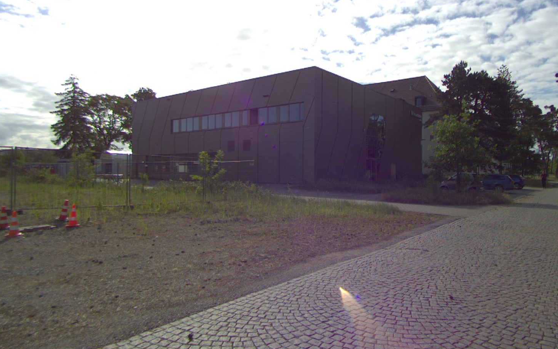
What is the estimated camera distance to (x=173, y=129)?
148 feet

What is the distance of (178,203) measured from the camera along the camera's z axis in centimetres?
1406

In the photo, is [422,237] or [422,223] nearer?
[422,237]

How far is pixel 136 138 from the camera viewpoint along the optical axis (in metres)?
50.5

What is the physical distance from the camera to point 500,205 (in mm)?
16076

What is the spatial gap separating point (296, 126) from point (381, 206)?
20.2 m

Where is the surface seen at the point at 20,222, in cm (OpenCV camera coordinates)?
(-621, 110, 921)

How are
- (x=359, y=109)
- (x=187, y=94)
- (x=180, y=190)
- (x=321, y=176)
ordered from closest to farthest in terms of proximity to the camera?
(x=180, y=190) → (x=321, y=176) → (x=359, y=109) → (x=187, y=94)

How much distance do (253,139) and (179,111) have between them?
12.6m

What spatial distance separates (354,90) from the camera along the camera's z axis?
38454 mm

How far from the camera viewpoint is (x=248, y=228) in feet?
29.8

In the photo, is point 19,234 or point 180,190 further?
point 180,190

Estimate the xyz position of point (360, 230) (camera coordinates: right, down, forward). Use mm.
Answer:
(1992, 1324, 9214)

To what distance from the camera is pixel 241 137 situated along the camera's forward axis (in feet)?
125

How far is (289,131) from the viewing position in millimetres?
34251

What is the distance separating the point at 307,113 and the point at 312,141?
7.78 ft

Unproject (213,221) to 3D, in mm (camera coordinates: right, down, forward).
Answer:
(-1727, 1199, 10092)

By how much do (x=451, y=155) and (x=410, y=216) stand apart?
470 inches

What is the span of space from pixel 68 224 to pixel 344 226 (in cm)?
666

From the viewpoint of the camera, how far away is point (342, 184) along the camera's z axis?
26045 mm

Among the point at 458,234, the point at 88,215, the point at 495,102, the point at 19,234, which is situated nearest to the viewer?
the point at 19,234

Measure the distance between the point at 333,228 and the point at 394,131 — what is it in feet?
130

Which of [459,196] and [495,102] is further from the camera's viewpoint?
[495,102]
